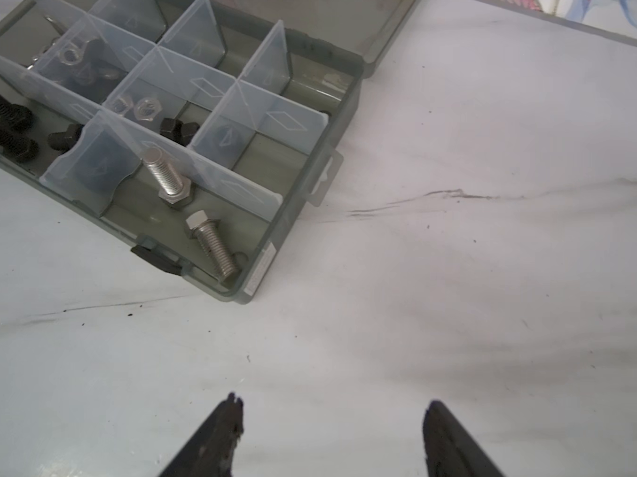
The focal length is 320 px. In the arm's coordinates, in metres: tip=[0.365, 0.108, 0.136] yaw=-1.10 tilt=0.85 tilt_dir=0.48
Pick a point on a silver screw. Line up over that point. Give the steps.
Silver screw: pixel (203, 225)
Where the gripper would land: (327, 392)
Error right in the picture ~ -0.088 m
Error up in the picture ~ 0.104 m
Picture right, in the arm's axes = (cos(yaw), sin(yaw)) = (cos(-1.10), sin(-1.10)) = (0.454, -0.891)
Picture up, in the arm's axes = (-sin(yaw), cos(yaw)) = (0.891, 0.454)
Move = error right * picture right + error up * picture up = -0.088 * (0.454, -0.891) + 0.104 * (0.891, 0.454) = (0.053, 0.126) m
New position = tip + move = (0.365, 0.108) + (0.053, 0.126) = (0.418, 0.234) m
Distance to move = sqrt(0.053**2 + 0.126**2) = 0.137 m
Already lined up (within 0.02 m)? 0.137 >= 0.02, so no
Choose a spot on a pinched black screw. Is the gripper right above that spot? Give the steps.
Pinched black screw: pixel (18, 117)
Where the gripper would land: (327, 392)
Error right in the picture ~ -0.270 m
Error up in the picture ~ 0.209 m
Picture right, in the arm's axes = (cos(yaw), sin(yaw)) = (cos(-1.10), sin(-1.10)) = (0.454, -0.891)
Picture up, in the arm's axes = (-sin(yaw), cos(yaw)) = (0.891, 0.454)
Move = error right * picture right + error up * picture up = -0.270 * (0.454, -0.891) + 0.209 * (0.891, 0.454) = (0.064, 0.335) m
New position = tip + move = (0.365, 0.108) + (0.064, 0.335) = (0.429, 0.443) m
Distance to move = sqrt(0.064**2 + 0.335**2) = 0.341 m
Lined up (within 0.02 m)? 0.341 >= 0.02, so no
